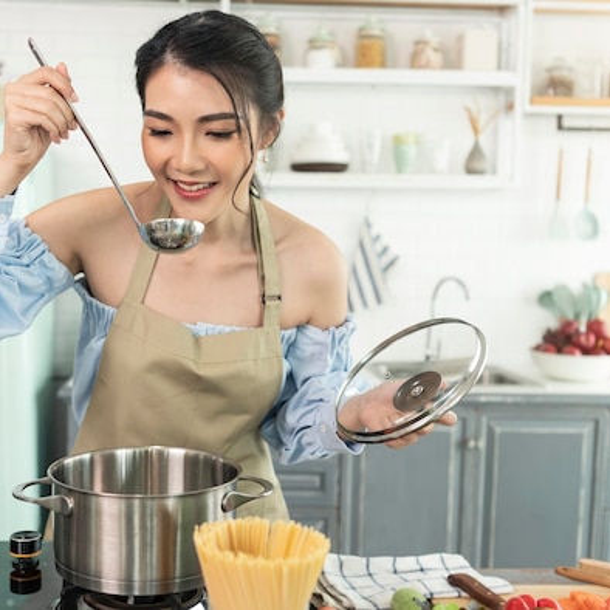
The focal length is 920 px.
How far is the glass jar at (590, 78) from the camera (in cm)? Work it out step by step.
Edges: (588, 58), (588, 98)
True span: about 18.1 cm
Span in the image = 98 - 58 = 40 px
Distance from the camera = focal length * true span / span in the image = 920 * 18.1 / 40 = 416.3 cm
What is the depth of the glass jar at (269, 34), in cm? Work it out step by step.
Edges: (259, 19), (281, 50)
True span: about 16.4 cm
Span in the image = sqrt((281 - 259)^2 + (50 - 19)^2) = 38 px
Distance from the camera = focal length * true span / span in the image = 920 * 16.4 / 38 = 397.1 cm
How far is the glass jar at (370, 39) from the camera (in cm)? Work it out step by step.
Edges: (371, 17), (370, 68)
True span: about 21.9 cm
Span in the image = sqrt((371 - 370)^2 + (68 - 17)^2) = 51 px
Distance from the camera = focal length * true span / span in the image = 920 * 21.9 / 51 = 395.1 cm
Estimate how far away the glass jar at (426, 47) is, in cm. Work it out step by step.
Edges: (427, 30), (427, 69)
True span: about 16.7 cm
Span in the image = 69 - 30 = 39 px
Distance from the camera = focal length * true span / span in the image = 920 * 16.7 / 39 = 393.9 cm
